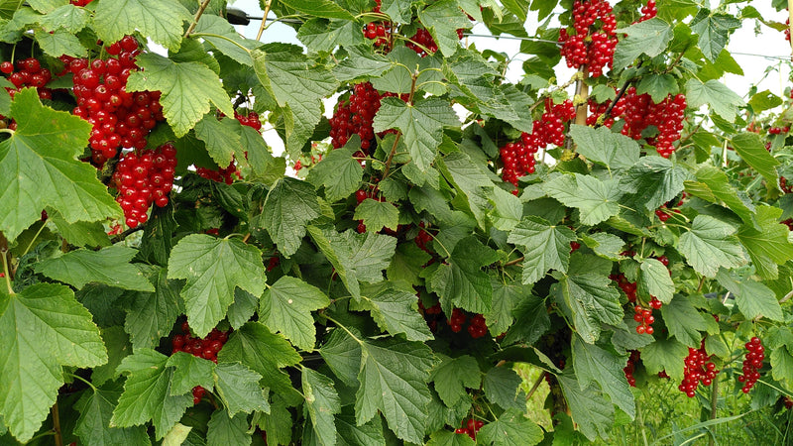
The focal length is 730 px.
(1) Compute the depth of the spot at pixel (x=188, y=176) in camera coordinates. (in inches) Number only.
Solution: 25.9
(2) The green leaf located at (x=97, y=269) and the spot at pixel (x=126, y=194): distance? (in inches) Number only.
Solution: 2.4
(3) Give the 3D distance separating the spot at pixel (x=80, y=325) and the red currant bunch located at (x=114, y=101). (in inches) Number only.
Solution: 6.3
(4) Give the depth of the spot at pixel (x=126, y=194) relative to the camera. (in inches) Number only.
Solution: 21.0
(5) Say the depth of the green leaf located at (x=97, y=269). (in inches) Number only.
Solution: 21.3
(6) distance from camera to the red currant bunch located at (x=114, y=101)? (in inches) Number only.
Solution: 20.4
